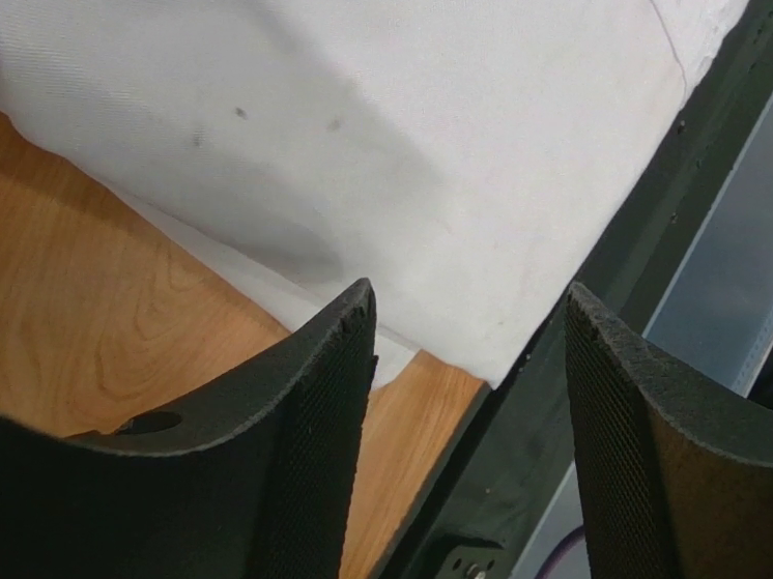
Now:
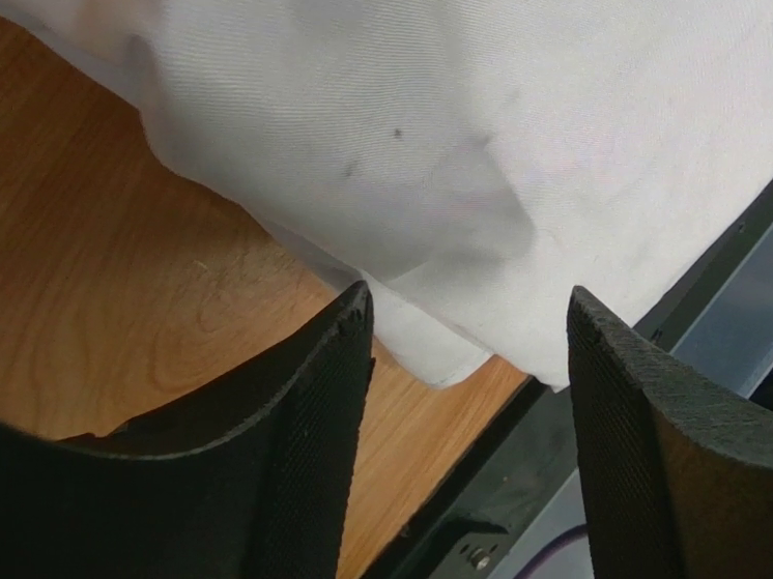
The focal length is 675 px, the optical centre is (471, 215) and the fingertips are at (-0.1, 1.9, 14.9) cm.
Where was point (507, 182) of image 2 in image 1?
[369, 164]
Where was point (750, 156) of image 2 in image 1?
[622, 139]
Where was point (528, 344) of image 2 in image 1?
[445, 334]
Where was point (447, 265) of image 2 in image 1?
[334, 250]
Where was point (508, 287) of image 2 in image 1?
[406, 273]
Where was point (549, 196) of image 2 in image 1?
[418, 178]
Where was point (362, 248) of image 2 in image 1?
[243, 232]
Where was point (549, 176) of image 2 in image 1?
[413, 159]
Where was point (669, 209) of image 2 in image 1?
[552, 190]
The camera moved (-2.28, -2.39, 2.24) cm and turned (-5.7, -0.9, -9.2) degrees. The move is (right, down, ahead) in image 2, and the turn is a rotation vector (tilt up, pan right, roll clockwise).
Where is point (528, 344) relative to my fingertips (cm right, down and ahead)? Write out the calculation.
In image 1: (445, 334)
Lens distortion: small
With the camera's turn undone = (445, 334) rotated by (5.7, 0.9, 9.2) degrees = (443, 261)
Parallax in x = 443 - 528 = -85 px
Pixels from centre = 443 - 471 = -28 px
Depth = (focal length * move right - pixels from centre * move ahead) / parallax = (675 * (-2.28) - (-28) * 2.24) / (-85) = (-1539 - (-62.72)) / (-85) = -1476.28 / (-85) = 17.4 cm
Right of the camera = (x - centre x) * depth / focal length = (528 - 471) * 17.4 / 675 = 1.5 cm
Down from the camera = (y - centre y) * depth / focal length = (344 - 215) * 17.4 / 675 = 3.3 cm
From the fingertips = (right, down, depth) - fingertips = (1.5, 3.3, 17.4) - (-0.1, 1.9, 14.9) = (1.6, 1.4, 2.5) cm
Would closing now pinch that exact spot? no
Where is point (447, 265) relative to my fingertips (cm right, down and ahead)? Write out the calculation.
In image 1: (334, 250)
Lens distortion: small
With the camera's turn undone = (334, 250) rotated by (5.7, 0.9, 9.2) degrees = (346, 162)
Parallax in y = 162 - 265 = -103 px
Pixels from centre = 162 - 215 = -53 px
Depth = (focal length * move down - pixels from centre * move ahead) / parallax = (675 * (-2.39) - (-53) * 2.24) / (-103) = (-1613.25 - (-118.72)) / (-103) = -1494.53 / (-103) = 14.5 cm
Right of the camera = (x - centre x) * depth / focal length = (447 - 471) * 14.5 / 675 = -0.5 cm
Down from the camera = (y - centre y) * depth / focal length = (265 - 215) * 14.5 / 675 = 1.1 cm
From the fingertips = (right, down, depth) - fingertips = (-0.5, 1.1, 14.5) - (-0.1, 1.9, 14.9) = (-0.4, -0.8, -0.4) cm
Would closing now pinch that exact spot? yes
